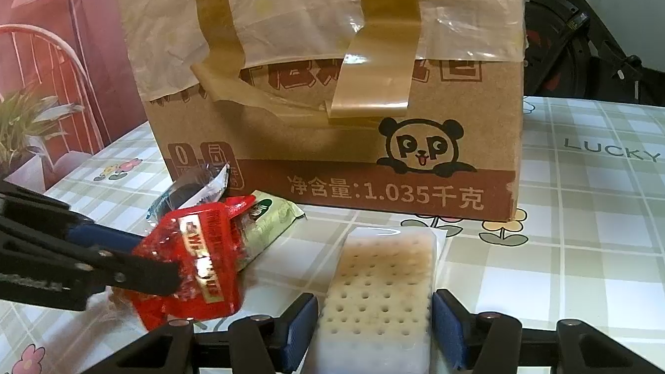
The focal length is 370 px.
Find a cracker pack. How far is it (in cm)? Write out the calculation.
Location: (381, 299)
Opposite edges: (324, 310), (430, 317)
Apparent size = sqrt((430 - 324)**2 + (317 - 310)**2) = 106 px
Physical size ~ 3.9 cm
Distance from the camera = focal length * physical size / apparent size = 370 * 3.9 / 106 = 13.6 cm
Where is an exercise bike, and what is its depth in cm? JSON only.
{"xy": [584, 11], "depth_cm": 89.9}
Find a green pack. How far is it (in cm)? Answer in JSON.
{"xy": [272, 224], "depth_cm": 22.4}
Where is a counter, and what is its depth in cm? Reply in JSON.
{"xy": [624, 254], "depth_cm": 16.7}
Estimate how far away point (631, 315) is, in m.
0.14
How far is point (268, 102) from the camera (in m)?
0.14
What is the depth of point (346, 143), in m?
0.21
